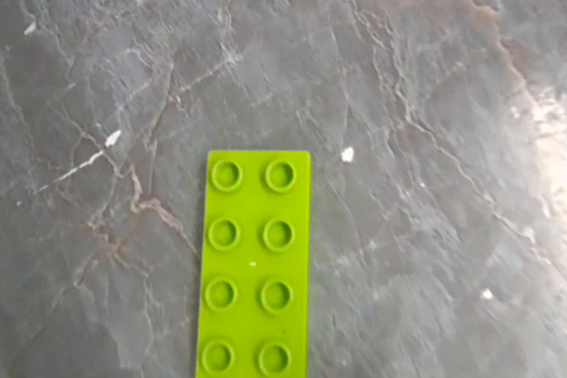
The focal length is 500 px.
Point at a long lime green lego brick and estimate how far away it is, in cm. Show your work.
Location: (260, 184)
Edge pixels: (202, 267), (307, 269)
Size in the image = √((307 − 202)² + (269 − 267)²) = 105 px
Real size ≈ 3.1 cm
Distance = focal length × real size ÷ size in the image = 500 × 3.1 ÷ 105 = 14.8 cm
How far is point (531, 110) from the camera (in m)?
0.159
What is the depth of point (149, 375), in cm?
15.4
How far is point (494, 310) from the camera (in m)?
0.151
